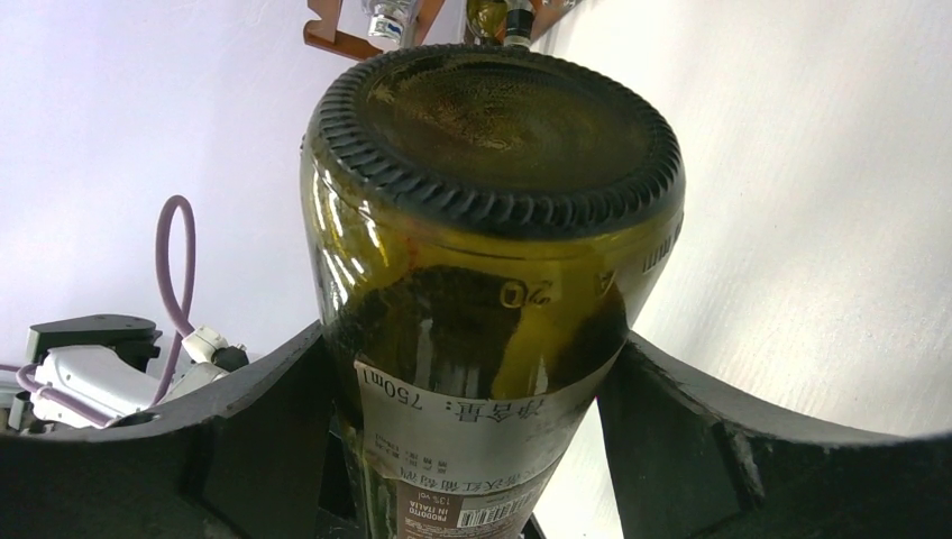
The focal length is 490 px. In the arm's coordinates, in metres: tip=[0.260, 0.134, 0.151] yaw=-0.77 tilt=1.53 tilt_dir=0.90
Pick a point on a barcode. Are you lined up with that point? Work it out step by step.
Barcode: pixel (474, 517)
Going straight down, the gripper lands at: (799, 388)
Error right in the picture ≈ -0.003 m
Error up in the picture ≈ -0.053 m
Picture right, in the arm's axes = (cos(yaw), sin(yaw)) = (cos(-0.77), sin(-0.77)) = (0.718, -0.696)
Picture up, in the arm's axes = (-sin(yaw), cos(yaw)) = (0.696, 0.718)
Move = error right · picture right + error up · picture up = -0.003 · (0.718, -0.696) + (-0.053) · (0.696, 0.718) = (-0.039, -0.036) m
Goal = tip + move = (0.260, 0.134) + (-0.039, -0.036) = (0.221, 0.098) m
Distance to move = √((-0.039)² + (-0.036)²) = 0.053 m
Lined up (within 0.02 m)? 0.053 ≥ 0.02, so no
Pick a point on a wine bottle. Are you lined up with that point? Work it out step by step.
Wine bottle: pixel (494, 174)
Going straight down, the gripper lands at: (799, 388)
Error right in the picture ≈ 0.073 m (measured in the arm's xy plane; from this camera angle, the point appears left of the landing spot)
Error up in the picture ≈ -0.012 m (measured in the arm's xy plane; from this camera angle, the point appears above the landing spot)
Picture right, in the arm's axes = (cos(yaw), sin(yaw)) = (cos(-0.77), sin(-0.77)) = (0.718, -0.696)
Picture up, in the arm's axes = (-sin(yaw), cos(yaw)) = (0.696, 0.718)
Move = error right · picture right + error up · picture up = 0.073 · (0.718, -0.696) + (-0.012) · (0.696, 0.718) = (0.044, -0.059) m
Goal = tip + move = (0.260, 0.134) + (0.044, -0.059) = (0.304, 0.075) m
Distance to move = √(0.044² + (-0.059)²) = 0.074 m
Lined up (within 0.02 m)? 0.074 ≥ 0.02, so no
